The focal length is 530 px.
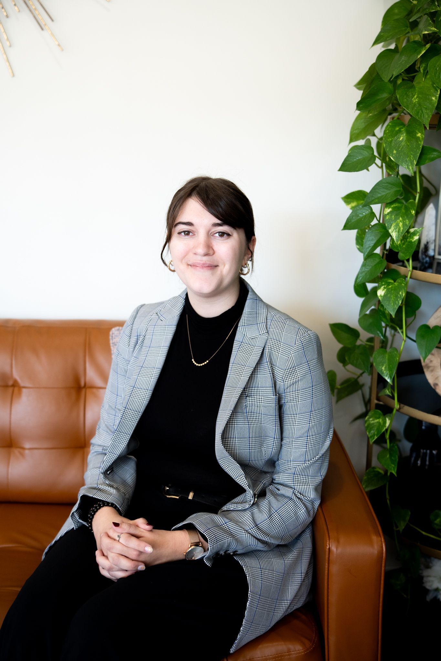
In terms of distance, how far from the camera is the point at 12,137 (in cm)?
178

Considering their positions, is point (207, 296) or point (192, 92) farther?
point (192, 92)

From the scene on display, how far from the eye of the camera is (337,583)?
1.09 m

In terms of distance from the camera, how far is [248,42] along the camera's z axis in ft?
5.67

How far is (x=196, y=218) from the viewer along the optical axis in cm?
129

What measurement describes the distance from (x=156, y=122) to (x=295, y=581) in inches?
57.2

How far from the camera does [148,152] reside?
70.7 inches

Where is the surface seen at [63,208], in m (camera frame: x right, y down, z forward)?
(-0.55, -0.43, 1.83)

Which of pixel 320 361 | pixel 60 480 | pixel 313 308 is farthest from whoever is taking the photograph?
pixel 313 308

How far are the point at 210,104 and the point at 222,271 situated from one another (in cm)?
77

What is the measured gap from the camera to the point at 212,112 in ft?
5.81

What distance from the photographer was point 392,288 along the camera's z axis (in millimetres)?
1399

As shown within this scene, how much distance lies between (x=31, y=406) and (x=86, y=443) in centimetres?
21

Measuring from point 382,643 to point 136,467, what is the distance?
39.4 inches

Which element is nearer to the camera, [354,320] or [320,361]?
[320,361]

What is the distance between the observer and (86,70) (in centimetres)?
174

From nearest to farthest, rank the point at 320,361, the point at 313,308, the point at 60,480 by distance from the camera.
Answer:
the point at 320,361 → the point at 60,480 → the point at 313,308

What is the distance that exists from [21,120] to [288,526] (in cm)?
152

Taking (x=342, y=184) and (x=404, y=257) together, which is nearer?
(x=404, y=257)

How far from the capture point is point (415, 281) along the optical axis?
1.87 meters

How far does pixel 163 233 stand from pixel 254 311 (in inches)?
25.2

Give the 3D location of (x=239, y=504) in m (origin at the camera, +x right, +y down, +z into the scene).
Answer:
(0.05, 0.41, 1.23)

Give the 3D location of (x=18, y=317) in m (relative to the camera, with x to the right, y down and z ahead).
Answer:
(-0.74, -0.05, 1.92)
